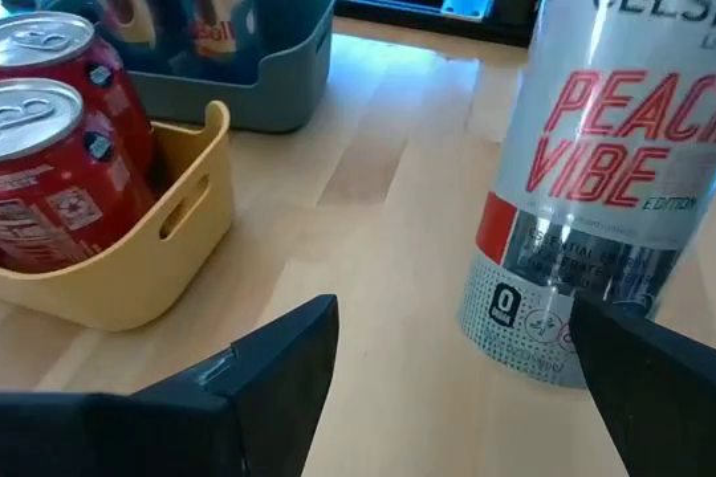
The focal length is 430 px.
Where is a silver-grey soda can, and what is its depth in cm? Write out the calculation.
Position in the image: (613, 199)
Edges: (511, 117), (707, 208)
Size in pixels = sqrt((707 - 511)^2 + (208 - 117)^2) = 216 px
True size: about 5.7 cm
Depth = focal length * true size / size in pixels = 430 * 5.7 / 216 = 11.3 cm
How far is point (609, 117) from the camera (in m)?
0.10
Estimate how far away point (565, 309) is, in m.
0.12
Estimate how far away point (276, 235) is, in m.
0.30
